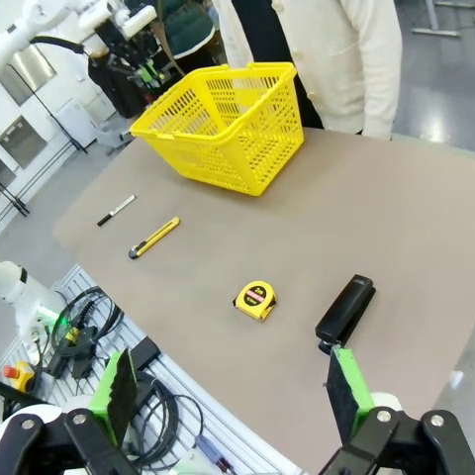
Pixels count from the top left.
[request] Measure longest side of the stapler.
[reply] 12.0 cm.
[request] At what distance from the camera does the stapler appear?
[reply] 46.2 cm.
